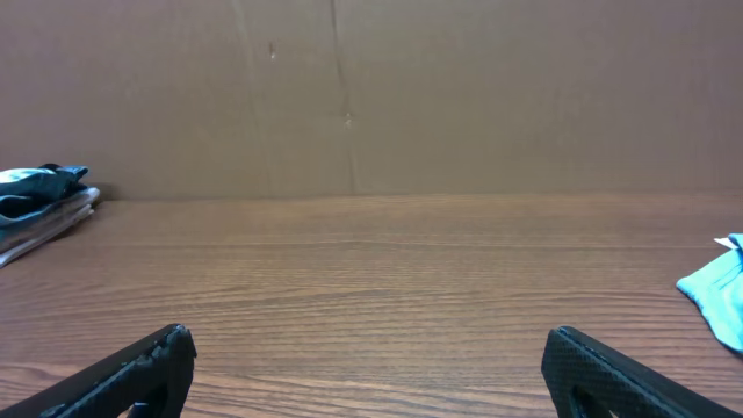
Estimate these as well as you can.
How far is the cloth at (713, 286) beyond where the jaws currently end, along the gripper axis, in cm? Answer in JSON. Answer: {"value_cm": 22.3}
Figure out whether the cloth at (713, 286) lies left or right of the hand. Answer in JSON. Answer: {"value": "right"}
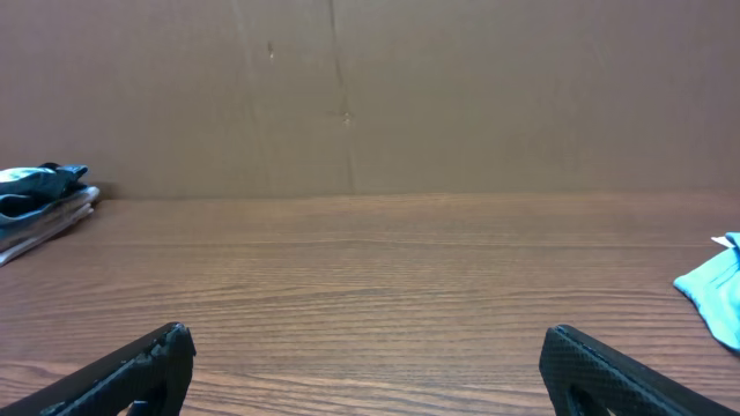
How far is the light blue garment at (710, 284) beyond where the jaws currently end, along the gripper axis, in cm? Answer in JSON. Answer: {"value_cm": 22.3}
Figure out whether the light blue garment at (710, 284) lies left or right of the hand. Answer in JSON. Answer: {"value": "right"}
